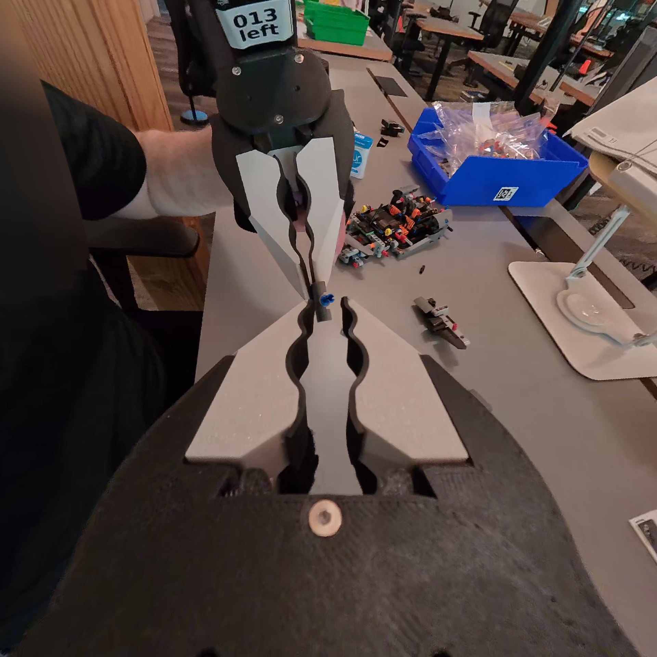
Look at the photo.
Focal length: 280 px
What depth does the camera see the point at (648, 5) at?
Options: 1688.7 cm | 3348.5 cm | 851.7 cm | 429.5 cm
429.5 cm
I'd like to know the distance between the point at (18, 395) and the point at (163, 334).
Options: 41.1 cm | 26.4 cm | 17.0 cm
26.4 cm
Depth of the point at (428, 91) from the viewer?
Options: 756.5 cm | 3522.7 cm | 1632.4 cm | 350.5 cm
350.5 cm
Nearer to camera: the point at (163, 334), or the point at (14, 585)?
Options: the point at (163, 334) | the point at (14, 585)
the point at (14, 585)
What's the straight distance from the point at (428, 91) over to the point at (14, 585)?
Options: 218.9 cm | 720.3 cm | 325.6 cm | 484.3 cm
484.3 cm
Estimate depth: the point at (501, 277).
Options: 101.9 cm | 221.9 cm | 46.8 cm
46.8 cm
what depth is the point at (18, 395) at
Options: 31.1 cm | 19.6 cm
19.6 cm
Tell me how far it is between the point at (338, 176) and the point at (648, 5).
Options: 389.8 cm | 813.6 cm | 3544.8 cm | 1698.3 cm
813.6 cm
